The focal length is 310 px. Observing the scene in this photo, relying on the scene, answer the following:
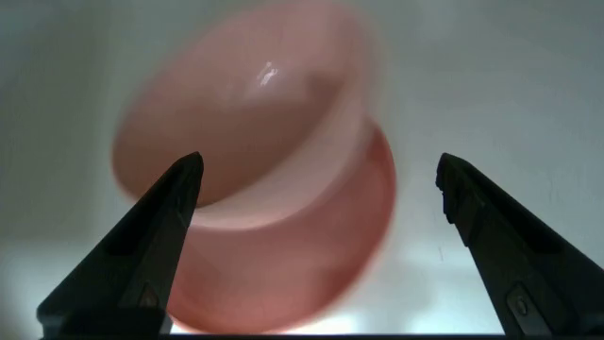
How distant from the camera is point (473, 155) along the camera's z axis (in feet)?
0.529
